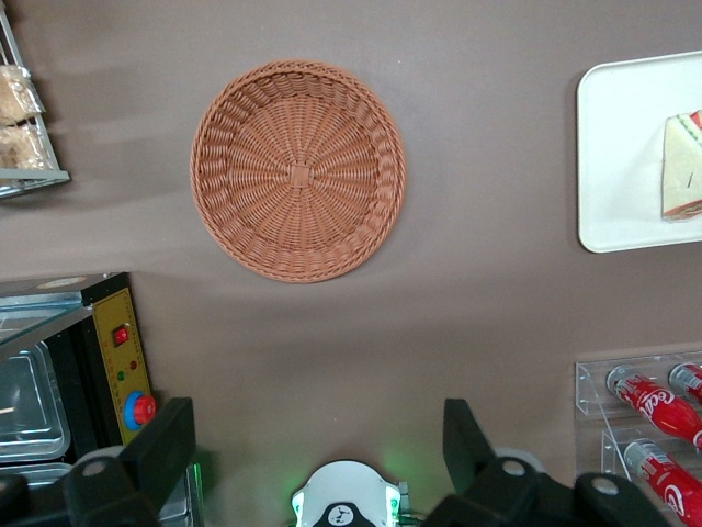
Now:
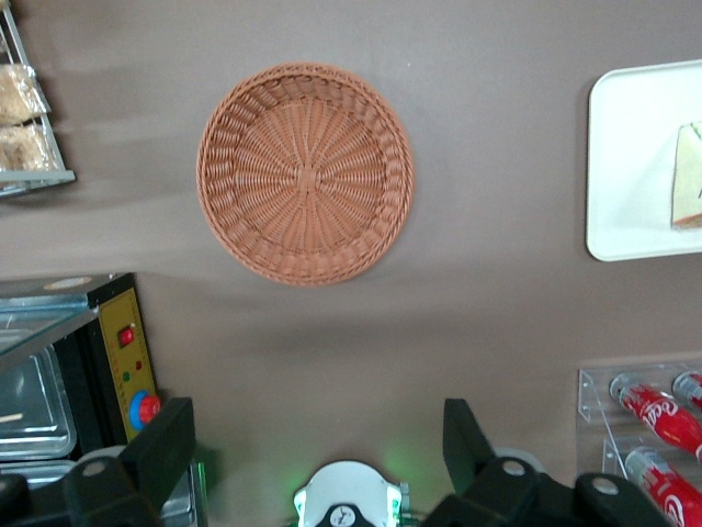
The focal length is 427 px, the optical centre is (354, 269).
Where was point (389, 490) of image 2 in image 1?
[388, 489]
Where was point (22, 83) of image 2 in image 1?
[16, 84]
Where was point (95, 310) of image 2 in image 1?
[89, 307]
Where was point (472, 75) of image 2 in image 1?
[461, 71]
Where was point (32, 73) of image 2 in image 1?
[26, 73]
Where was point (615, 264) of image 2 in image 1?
[608, 255]
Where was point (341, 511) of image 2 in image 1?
[339, 509]
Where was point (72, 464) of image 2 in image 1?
[68, 466]
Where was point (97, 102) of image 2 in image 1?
[91, 103]
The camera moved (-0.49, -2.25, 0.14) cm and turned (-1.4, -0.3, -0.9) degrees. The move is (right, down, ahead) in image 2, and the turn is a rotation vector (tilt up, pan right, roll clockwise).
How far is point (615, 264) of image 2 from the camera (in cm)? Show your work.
In image 1: (608, 255)
Lens distortion: small
With the camera's turn undone = (608, 255) rotated by (1.4, 0.3, 0.9) degrees = (612, 249)
Parallax in y = 249 - 264 = -15 px
Pixels from centre = 249 - 269 = -20 px
Depth = (focal length * move down - pixels from centre * move ahead) / parallax = (427 * (-2.25) - (-20) * 0.14) / (-15) = (-960.75 - (-2.8)) / (-15) = -957.95 / (-15) = 63.9 cm
